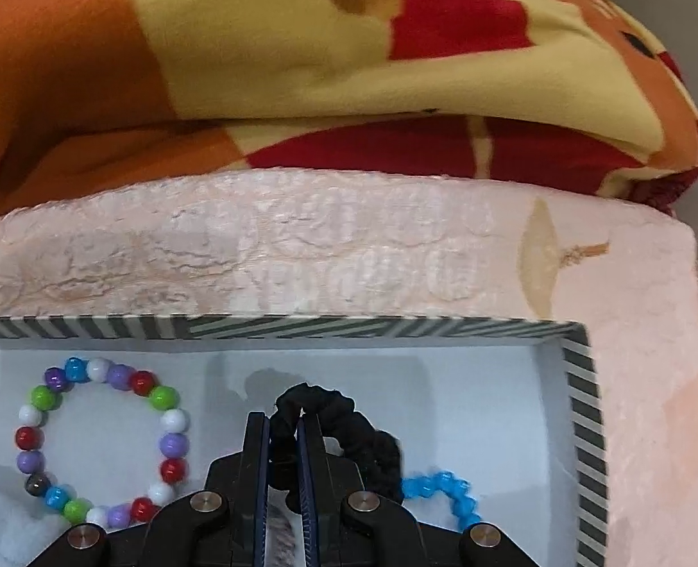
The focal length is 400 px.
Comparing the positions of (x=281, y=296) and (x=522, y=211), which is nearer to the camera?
(x=281, y=296)

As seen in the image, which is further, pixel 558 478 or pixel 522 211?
pixel 522 211

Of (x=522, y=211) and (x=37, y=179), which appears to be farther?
(x=522, y=211)

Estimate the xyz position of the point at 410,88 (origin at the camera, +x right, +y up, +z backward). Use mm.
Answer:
(29, 83, -153)

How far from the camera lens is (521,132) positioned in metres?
0.205

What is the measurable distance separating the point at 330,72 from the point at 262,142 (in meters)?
0.041

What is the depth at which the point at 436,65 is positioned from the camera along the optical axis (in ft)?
0.503

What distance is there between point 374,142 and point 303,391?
117mm

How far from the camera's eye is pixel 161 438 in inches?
4.80

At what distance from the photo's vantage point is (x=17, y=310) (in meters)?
0.110

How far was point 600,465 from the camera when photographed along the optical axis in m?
0.149

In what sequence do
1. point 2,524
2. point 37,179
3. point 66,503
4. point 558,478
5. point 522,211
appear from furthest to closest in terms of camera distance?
point 522,211, point 558,478, point 37,179, point 66,503, point 2,524

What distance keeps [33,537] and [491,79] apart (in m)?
0.252

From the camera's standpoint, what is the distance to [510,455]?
169 mm

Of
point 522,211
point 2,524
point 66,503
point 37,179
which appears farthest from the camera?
point 522,211

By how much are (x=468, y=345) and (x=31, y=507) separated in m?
0.199

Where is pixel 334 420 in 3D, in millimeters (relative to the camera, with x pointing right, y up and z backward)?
(-4, -44, -124)

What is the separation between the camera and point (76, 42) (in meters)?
0.076

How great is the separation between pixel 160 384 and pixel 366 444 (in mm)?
77

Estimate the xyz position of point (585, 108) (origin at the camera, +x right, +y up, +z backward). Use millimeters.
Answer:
(130, 96, -170)

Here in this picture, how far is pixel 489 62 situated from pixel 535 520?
0.222 meters

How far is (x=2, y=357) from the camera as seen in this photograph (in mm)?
108

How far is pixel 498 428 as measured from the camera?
17.2 cm
